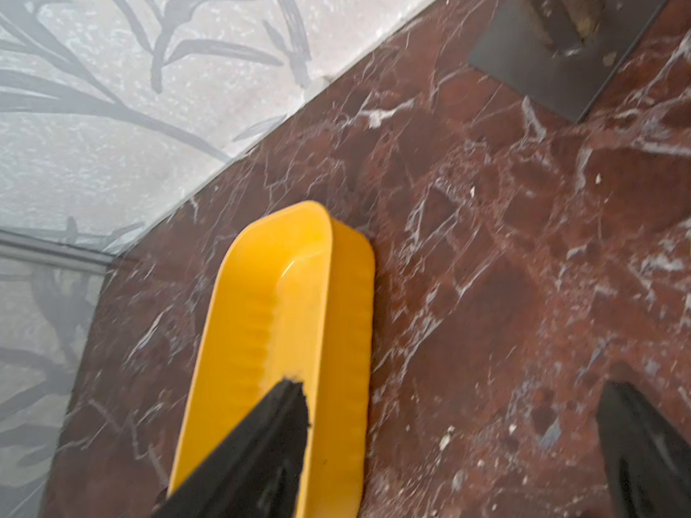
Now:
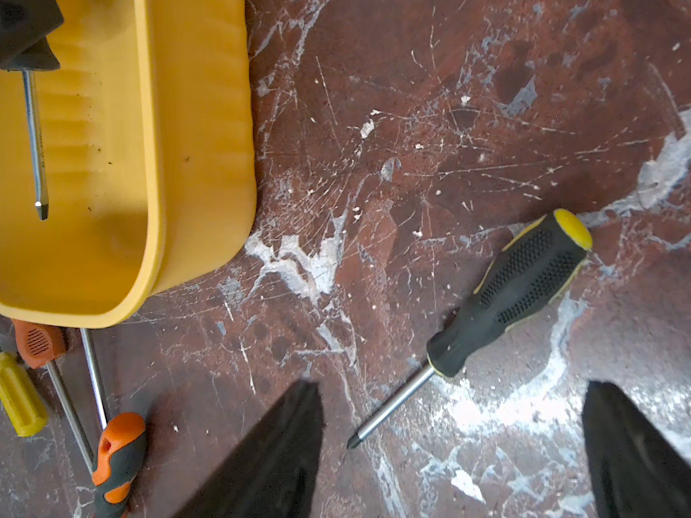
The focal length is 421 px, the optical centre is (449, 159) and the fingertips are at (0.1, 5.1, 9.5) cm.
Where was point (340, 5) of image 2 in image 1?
[431, 343]
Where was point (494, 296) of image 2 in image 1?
out of view
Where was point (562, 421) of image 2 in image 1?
out of view
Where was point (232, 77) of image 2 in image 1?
[359, 392]
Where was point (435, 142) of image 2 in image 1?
[492, 461]
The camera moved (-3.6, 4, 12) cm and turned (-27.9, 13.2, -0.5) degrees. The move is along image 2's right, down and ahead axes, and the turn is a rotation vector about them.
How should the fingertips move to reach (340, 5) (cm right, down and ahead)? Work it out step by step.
In image 1: (431, 343)
Lens distortion: small, but non-square pixels can throw off triangulation
Estimated depth ≈ 21.1 cm
Right of the camera ≈ -5.4 cm
Down from the camera ≈ -7.2 cm
From the fingertips = (right, down, depth) − fingertips = (-5.4, -7.2, 21.1) − (0.1, 5.1, 9.5) = (-5.5, -12.3, 11.6) cm
Between the fingers? no
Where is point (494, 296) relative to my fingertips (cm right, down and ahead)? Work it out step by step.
In image 1: out of view, so can't triangulate
Estimated depth ≈ 16.1 cm
Right of the camera ≈ 1.8 cm
Down from the camera ≈ 4.9 cm
From the fingertips = (right, down, depth) − fingertips = (1.8, 4.9, 16.1) − (0.1, 5.1, 9.5) = (1.7, -0.2, 6.6) cm
Between the fingers? no
